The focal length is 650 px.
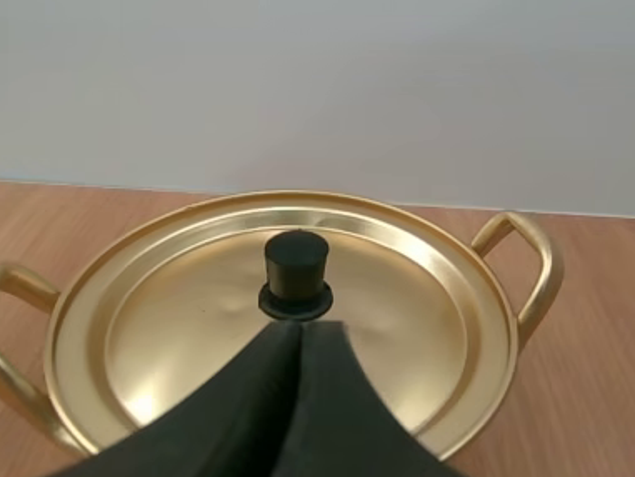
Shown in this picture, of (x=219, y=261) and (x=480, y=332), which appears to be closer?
(x=480, y=332)

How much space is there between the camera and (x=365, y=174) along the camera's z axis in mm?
440

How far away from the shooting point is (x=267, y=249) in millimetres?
234

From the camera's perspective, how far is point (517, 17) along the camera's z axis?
36.9 cm

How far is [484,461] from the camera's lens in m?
0.276

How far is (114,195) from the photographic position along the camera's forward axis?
45.0 cm

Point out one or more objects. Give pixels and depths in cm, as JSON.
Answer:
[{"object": "black knob", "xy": [295, 272], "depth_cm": 23.2}]

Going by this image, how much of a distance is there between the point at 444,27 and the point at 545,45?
6.4cm

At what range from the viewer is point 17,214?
432mm

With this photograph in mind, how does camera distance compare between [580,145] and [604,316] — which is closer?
[604,316]

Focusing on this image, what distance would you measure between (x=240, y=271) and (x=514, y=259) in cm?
20.0

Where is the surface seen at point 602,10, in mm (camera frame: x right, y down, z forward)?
(169, -135, 362)

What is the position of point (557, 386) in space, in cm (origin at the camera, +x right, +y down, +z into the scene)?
(11.6, 7.1, 31.0)

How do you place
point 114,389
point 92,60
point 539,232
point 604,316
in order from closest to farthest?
point 114,389 → point 539,232 → point 604,316 → point 92,60

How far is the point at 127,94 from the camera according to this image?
0.422 metres

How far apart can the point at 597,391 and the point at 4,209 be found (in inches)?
14.62

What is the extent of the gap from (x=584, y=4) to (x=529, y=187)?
12.7cm

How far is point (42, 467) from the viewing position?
0.275m
